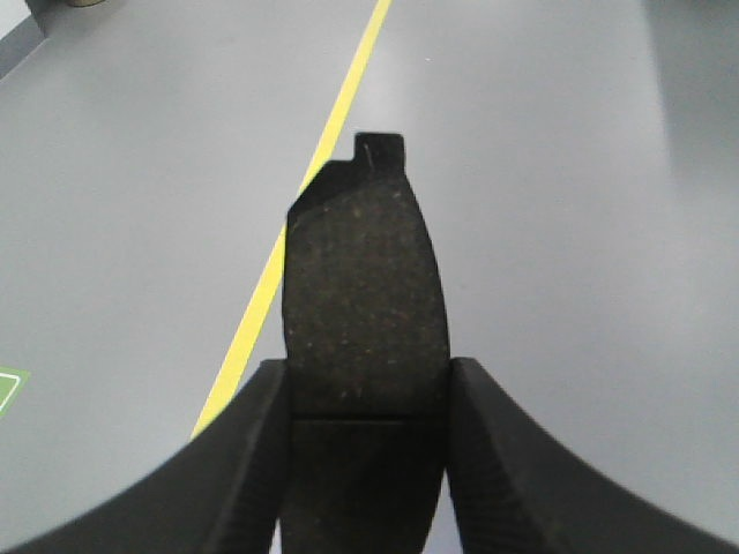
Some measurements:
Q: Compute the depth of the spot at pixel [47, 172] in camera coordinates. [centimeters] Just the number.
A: 209.9
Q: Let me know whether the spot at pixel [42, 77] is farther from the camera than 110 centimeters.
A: Yes.
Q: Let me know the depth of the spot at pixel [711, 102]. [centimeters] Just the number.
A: 164.7
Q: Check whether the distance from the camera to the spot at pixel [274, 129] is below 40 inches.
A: No.
